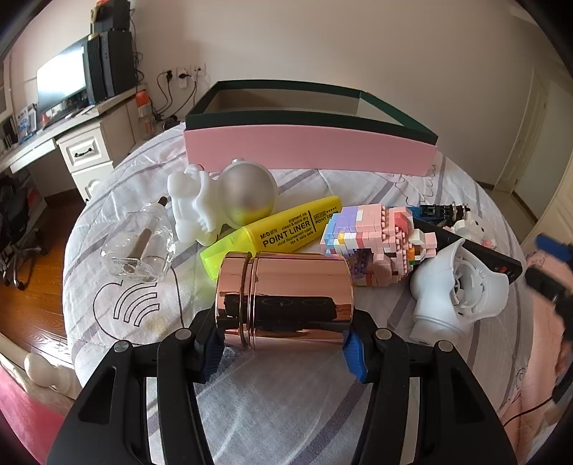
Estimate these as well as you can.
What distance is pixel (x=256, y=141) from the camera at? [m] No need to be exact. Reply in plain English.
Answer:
Along the camera's viewing axis, pixel (x=256, y=141) is 0.18 metres out.
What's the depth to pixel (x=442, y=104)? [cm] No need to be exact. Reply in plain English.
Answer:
The camera is separated from pixel (x=442, y=104) by 118 centimetres.
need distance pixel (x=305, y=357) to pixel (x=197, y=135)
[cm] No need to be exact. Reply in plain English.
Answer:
The estimated distance from pixel (x=197, y=135) to pixel (x=305, y=357) is 19 centimetres.
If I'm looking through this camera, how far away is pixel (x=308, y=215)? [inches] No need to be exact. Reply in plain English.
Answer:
Pixel (x=308, y=215) lies at roughly 6 inches from the camera.
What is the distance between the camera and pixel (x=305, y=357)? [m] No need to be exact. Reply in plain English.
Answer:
Seen from the camera, pixel (x=305, y=357) lies at a depth of 0.09 metres.
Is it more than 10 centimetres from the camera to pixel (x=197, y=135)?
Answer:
yes
